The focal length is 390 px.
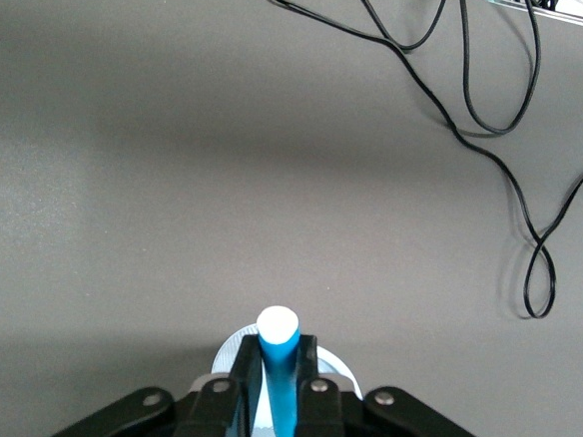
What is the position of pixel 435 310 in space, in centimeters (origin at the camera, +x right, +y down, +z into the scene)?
(12.8, 8.2, 33.7)

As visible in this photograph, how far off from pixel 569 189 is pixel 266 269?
0.321 metres

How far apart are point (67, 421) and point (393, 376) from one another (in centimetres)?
24.9

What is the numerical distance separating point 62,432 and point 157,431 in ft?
0.076

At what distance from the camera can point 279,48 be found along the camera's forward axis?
0.333 m

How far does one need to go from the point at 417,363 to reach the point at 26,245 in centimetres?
31.9

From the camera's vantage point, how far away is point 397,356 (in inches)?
12.76

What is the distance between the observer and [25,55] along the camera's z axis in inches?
11.30

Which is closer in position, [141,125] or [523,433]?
[141,125]

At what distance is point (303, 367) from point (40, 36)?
31.1cm

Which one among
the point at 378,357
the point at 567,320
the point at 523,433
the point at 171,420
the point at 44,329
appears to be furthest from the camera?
the point at 567,320

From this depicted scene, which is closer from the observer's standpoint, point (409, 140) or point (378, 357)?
point (378, 357)

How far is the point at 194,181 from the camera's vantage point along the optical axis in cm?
30.4

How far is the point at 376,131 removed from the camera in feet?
1.131

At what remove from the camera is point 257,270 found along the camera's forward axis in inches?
12.05

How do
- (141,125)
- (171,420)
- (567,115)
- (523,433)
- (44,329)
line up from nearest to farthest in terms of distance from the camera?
(171,420) < (44,329) < (141,125) < (523,433) < (567,115)

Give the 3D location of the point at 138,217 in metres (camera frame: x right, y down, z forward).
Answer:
(-0.115, -0.001, 0.291)

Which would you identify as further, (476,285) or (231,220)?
(476,285)

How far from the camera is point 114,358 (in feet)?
0.904

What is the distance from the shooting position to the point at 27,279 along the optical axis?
26.9cm

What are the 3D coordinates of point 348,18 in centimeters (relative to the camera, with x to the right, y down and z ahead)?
(5.2, -18.2, 35.2)

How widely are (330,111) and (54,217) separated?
0.232 metres

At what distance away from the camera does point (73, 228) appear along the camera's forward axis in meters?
0.280
